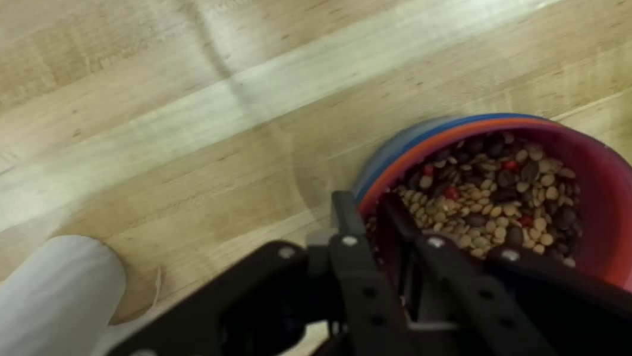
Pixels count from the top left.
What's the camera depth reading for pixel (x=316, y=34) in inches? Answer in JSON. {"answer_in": 7.9}
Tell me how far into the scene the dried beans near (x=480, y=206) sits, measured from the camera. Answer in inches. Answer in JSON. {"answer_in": 8.6}
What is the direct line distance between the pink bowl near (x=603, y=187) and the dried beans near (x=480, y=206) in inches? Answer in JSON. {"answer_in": 2.0}
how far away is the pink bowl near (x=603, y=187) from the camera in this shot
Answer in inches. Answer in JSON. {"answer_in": 7.7}
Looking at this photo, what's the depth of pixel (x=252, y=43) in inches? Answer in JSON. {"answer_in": 7.9}
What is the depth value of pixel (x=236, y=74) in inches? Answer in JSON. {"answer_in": 8.1}
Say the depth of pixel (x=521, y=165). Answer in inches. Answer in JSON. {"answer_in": 8.4}
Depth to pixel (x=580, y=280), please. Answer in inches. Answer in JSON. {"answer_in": 4.4}
